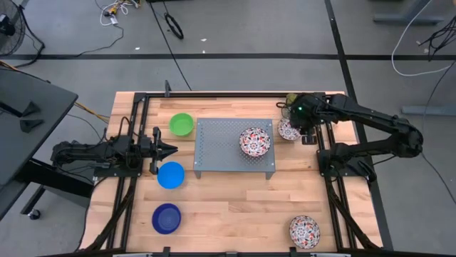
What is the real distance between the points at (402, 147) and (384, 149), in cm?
8.1
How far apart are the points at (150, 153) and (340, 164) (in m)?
0.75
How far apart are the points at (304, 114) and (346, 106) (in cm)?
16.2
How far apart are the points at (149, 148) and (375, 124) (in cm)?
73.3
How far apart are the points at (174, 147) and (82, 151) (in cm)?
34.6
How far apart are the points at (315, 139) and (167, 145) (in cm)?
55.6
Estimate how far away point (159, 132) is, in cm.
93.9
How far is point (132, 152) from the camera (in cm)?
85.0
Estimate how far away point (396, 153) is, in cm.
71.3
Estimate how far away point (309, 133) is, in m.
0.84
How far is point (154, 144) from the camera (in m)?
0.87
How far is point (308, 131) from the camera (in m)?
0.85
